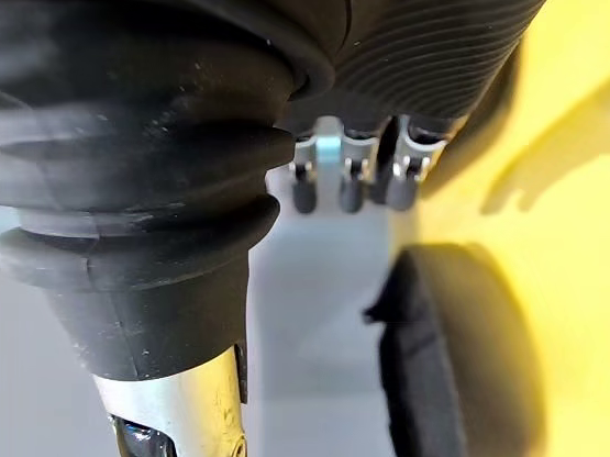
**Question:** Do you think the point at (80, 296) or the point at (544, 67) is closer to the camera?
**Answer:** point at (80, 296)

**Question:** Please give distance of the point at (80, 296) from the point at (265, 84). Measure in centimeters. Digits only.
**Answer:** 5.1

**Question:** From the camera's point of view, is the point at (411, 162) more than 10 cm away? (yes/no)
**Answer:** yes

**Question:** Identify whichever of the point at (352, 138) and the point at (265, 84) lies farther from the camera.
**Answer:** point at (352, 138)

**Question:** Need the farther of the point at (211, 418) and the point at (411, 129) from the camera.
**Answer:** point at (411, 129)

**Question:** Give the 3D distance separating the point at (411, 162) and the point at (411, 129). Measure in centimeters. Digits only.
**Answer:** 2.6

